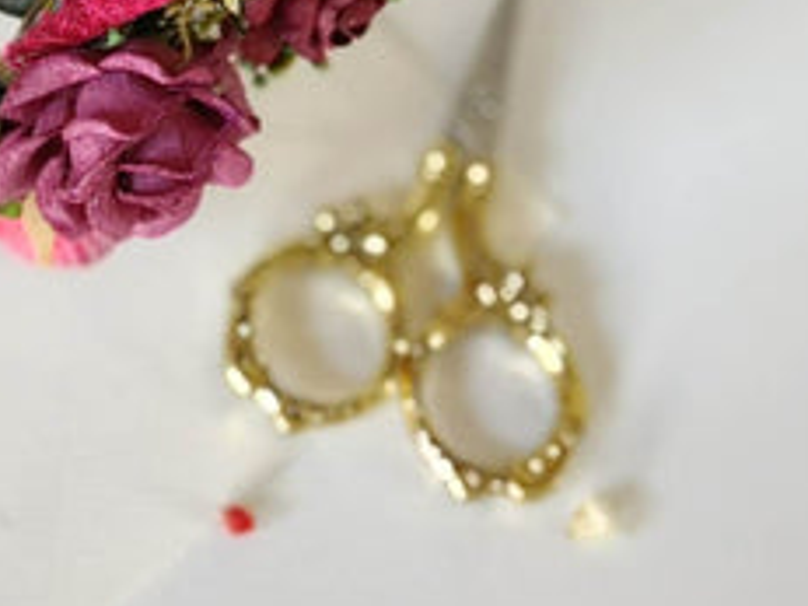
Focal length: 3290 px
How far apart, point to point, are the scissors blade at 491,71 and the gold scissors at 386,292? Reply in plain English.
Straight-line distance, the scissors blade at 491,71 to the gold scissors at 386,292: 4.1 cm.
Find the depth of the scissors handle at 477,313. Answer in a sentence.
Seen from the camera, the scissors handle at 477,313 lies at a depth of 51.5 cm.
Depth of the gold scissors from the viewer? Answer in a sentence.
Seen from the camera, the gold scissors lie at a depth of 51.4 cm.
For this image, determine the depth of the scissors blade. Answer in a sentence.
Looking through the camera, the scissors blade is about 53.0 cm away.
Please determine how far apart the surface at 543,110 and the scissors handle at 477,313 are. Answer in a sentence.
distance from the surface at 543,110 to the scissors handle at 477,313 is roughly 4.1 cm
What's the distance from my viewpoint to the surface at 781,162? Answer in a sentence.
The camera's distance to the surface at 781,162 comes out to 54.0 cm.
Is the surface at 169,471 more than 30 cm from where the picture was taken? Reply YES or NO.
YES.
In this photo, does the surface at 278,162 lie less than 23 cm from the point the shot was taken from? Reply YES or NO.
NO.
